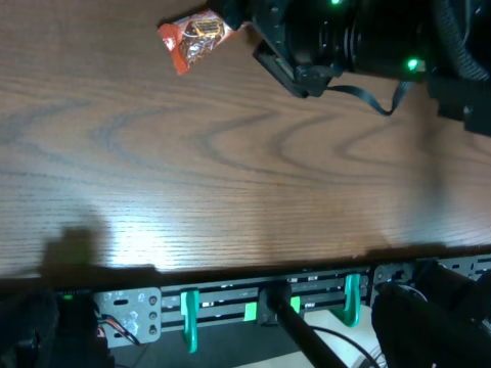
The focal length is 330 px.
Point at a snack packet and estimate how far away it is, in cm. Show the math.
Location: (196, 34)
Opposite edges: (179, 20), (207, 54)
Apparent size = √((207 - 179)² + (54 - 20)²) = 44 px
Real size ≈ 4.4 cm
Distance from the camera = focal length · real size / apparent size = 330 · 4.4 / 44 = 33.0 cm
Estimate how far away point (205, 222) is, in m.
0.408
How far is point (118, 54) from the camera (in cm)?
34.7
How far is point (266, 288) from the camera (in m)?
0.428
